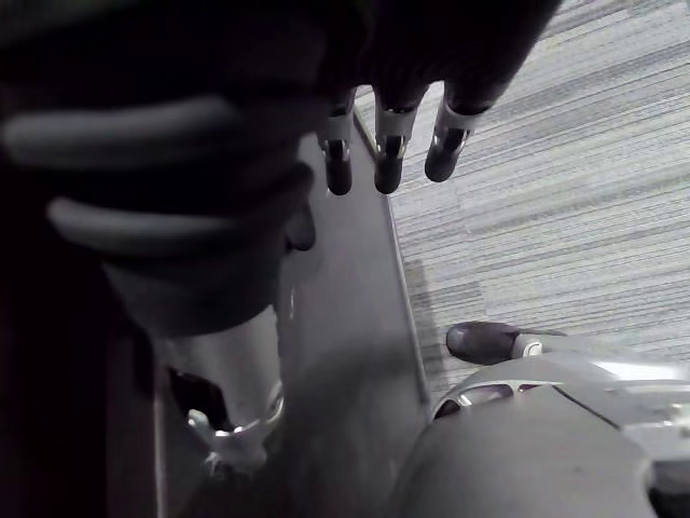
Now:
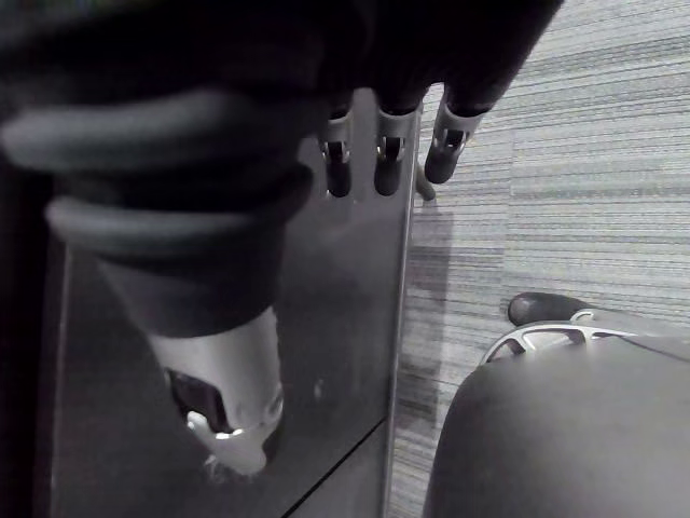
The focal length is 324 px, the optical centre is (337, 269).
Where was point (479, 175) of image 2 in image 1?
[433, 222]
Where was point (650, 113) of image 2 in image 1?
[558, 144]
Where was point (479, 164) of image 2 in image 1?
[431, 213]
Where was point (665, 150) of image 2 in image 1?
[582, 169]
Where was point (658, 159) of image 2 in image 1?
[579, 177]
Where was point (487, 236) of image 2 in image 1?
[460, 273]
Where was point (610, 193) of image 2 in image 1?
[551, 213]
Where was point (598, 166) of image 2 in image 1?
[533, 193]
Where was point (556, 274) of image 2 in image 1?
[534, 293]
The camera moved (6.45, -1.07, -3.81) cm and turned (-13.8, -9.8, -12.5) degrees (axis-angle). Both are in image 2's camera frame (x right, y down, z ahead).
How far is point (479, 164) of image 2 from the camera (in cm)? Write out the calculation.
Same point in image 1: (431, 213)
Lens distortion: small
Corrected for the turn = (431, 213) rotated by (13.8, 9.8, 12.5) degrees = (525, 153)
Disparity in x = 525 − 479 = 46 px
Pixels from centre = 525 − 337 = 188 px
Depth = (focal length × move right − pixels from centre × move ahead) ÷ disparity = (324 × 6.45 − 188 × (-3.81)) ÷ 46 = (2089.8 − (-716.28)) ÷ 46 = 2806.08 ÷ 46 = 61.0 cm
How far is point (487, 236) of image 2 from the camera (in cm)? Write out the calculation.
Same point in image 1: (460, 273)
Lens distortion: small
Corrected for the turn = (460, 273) rotated by (13.8, 9.8, 12.5) degrees = (536, 227)
Disparity in x = 536 − 487 = 49 px
Pixels from centre = 536 − 337 = 199 px
Depth = (focal length × move right − pixels from centre × move ahead) ÷ disparity = (324 × 6.45 − 199 × (-3.81)) ÷ 49 = (2089.8 − (-758.19)) ÷ 49 = 2847.99 ÷ 49 = 58.1 cm
